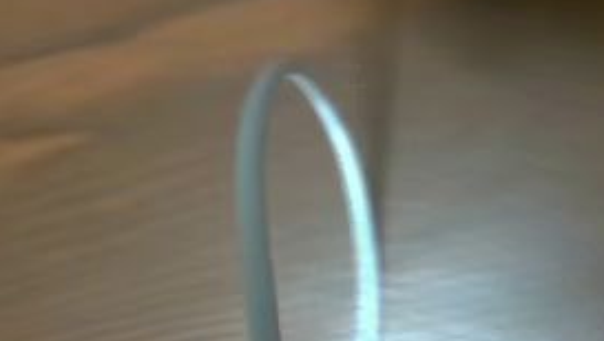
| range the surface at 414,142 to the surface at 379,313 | 4.3 cm |
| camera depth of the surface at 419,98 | 16.4 cm |
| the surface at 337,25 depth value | 16.6 cm |
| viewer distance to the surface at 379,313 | 17.7 cm |
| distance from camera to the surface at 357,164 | 17.1 cm |
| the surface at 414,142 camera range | 16.6 cm |
